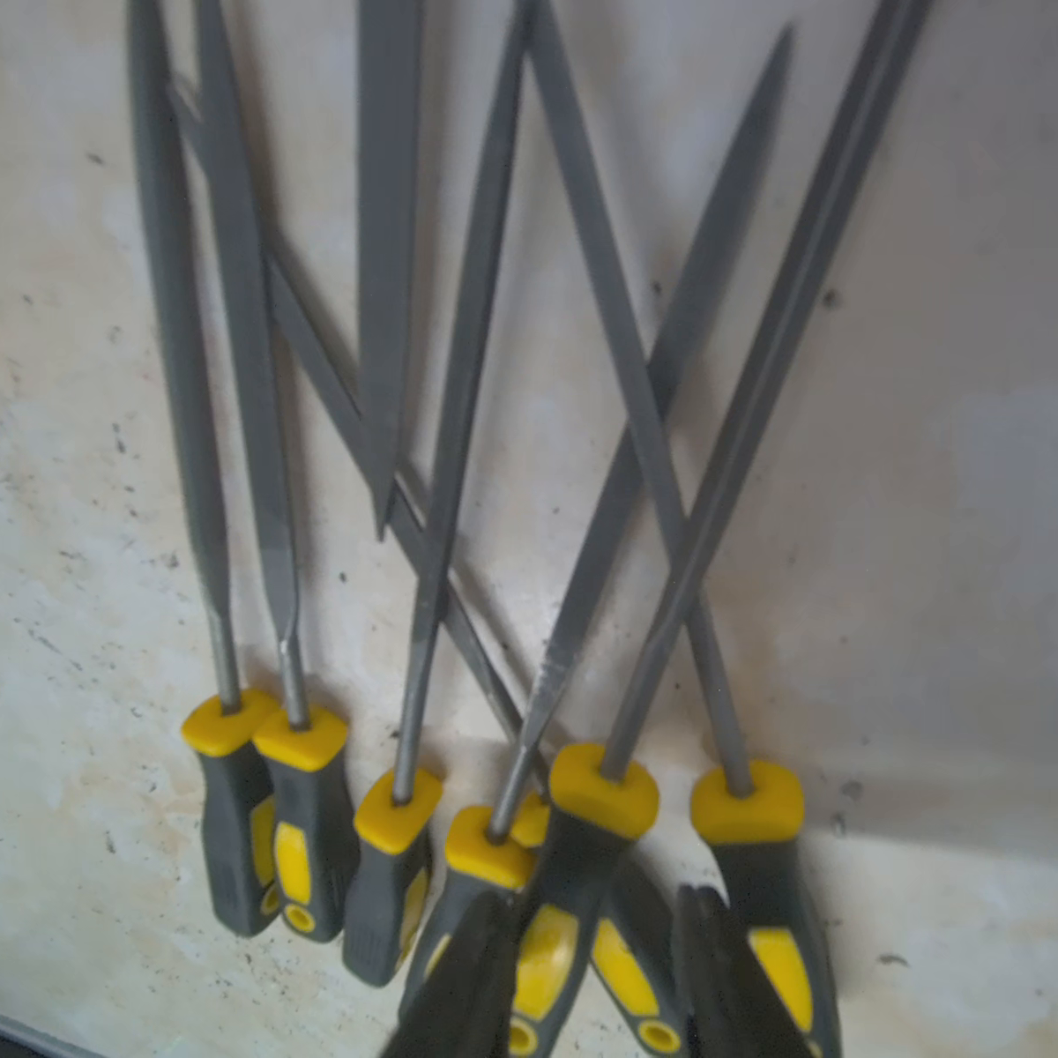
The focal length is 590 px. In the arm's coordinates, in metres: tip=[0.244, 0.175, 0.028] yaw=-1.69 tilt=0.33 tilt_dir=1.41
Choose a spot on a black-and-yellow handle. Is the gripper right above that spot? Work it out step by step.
Black-and-yellow handle: at (302, 755)
Going straight down, the gripper lands at: (605, 886)
Error right in the picture ≈ -0.066 m
Error up in the picture ≈ 0.000 m
Picture right, in the arm's axes = (cos(yaw), sin(yaw)) = (cos(-1.69), sin(-1.69)) = (-0.119, -0.993)
Picture up, in the arm's axes = (-sin(yaw), cos(yaw)) = (0.993, -0.119)
Move = error right · picture right + error up · picture up = -0.066 · (-0.119, -0.993) + 0.000 · (0.993, -0.119) = (0.008, 0.066) m
Goal = tip + move = (0.244, 0.175) + (0.008, 0.066) = (0.252, 0.241) m
Length of the move = √(0.008² + 0.066²) = 0.066 m
Lined up (within 0.02 m)? 0.066 ≥ 0.02, so no
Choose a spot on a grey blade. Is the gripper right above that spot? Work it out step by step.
Grey blade: at (890, 41)
Going straight down, the gripper lands at: (605, 886)
Error right in the picture ≈ 0.023 m
Error up in the picture ≈ 0.103 m
Picture right, in the arm's axes = (cos(yaw), sin(yaw)) = (cos(-1.69), sin(-1.69)) = (-0.119, -0.993)
Picture up, in the arm's axes = (-sin(yaw), cos(yaw)) = (0.993, -0.119)
Move = error right · picture right + error up · picture up = 0.023 · (-0.119, -0.993) + 0.103 · (0.993, -0.119) = (0.100, -0.035) m
Goal = tip + move = (0.244, 0.175) + (0.100, -0.035) = (0.344, 0.140) m
Length of the move = √(0.100² + (-0.035)²) = 0.106 m
Lined up (within 0.02 m)? 0.106 ≥ 0.02, so no
